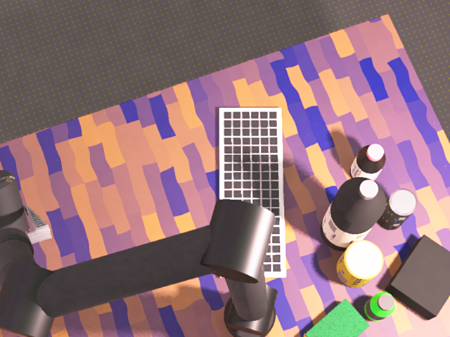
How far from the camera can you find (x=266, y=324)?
1.485 metres

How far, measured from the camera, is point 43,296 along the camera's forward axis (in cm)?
102.4

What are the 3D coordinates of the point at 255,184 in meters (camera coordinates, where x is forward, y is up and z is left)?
(1.694, -0.032, -0.062)

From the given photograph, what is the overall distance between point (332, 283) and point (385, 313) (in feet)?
0.448

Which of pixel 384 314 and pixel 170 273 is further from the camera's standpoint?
pixel 384 314

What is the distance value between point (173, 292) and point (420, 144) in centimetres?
59.9

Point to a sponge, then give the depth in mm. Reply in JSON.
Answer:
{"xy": [339, 323], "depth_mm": 1592}

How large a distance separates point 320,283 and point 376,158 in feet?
0.908

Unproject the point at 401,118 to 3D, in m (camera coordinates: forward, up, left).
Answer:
(1.758, 0.106, -0.374)

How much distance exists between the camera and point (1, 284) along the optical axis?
108.6cm

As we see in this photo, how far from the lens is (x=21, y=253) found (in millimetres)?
1132

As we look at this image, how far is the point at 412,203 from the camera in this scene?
5.134 ft

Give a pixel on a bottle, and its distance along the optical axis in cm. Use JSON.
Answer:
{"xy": [380, 306], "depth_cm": 153.9}

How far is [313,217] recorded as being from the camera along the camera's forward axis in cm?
169.2

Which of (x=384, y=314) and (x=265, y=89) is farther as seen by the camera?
(x=265, y=89)

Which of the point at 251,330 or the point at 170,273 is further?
the point at 251,330

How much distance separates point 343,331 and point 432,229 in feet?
0.945

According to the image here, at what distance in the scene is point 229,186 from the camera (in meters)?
1.692

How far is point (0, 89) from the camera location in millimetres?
2621
